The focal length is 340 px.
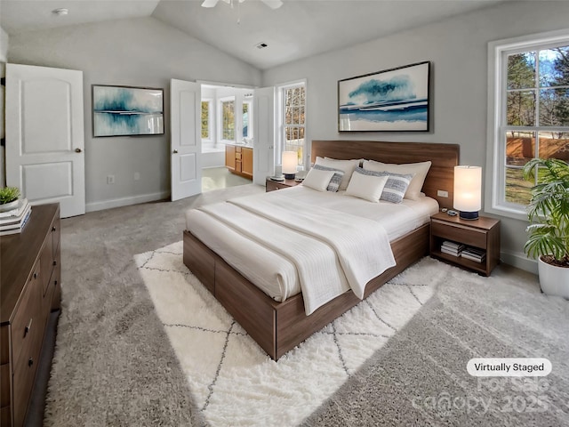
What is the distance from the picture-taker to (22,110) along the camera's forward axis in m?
4.30

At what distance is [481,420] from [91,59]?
5956 millimetres

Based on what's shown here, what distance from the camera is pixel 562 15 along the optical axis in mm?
2725

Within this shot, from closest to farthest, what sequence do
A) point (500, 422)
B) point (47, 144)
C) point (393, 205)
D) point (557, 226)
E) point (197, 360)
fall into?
point (500, 422) → point (197, 360) → point (557, 226) → point (393, 205) → point (47, 144)

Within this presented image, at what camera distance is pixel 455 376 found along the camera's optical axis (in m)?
1.78

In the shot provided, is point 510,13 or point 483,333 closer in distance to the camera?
point 483,333

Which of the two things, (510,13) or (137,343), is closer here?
(137,343)

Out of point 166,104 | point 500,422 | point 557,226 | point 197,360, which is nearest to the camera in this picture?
point 500,422

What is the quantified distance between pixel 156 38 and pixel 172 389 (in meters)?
5.55

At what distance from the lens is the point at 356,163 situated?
14.1ft

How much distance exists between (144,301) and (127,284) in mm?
387

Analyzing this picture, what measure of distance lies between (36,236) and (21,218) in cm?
21

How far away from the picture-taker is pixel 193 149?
6.15m

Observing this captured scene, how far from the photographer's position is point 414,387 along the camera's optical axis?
67.3 inches

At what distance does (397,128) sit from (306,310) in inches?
117

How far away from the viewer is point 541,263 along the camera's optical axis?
8.75ft

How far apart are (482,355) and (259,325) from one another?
131cm

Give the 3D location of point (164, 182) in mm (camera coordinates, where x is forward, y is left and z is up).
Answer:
(6051, 2151, 552)

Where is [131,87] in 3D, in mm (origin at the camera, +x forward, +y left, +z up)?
(5340, 2434, 1997)

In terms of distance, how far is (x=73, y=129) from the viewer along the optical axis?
4.74 m

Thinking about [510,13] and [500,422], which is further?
[510,13]

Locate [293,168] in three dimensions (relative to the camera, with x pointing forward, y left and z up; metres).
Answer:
(5.30, -0.15, 0.71)

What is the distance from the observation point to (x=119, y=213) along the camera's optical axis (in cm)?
509
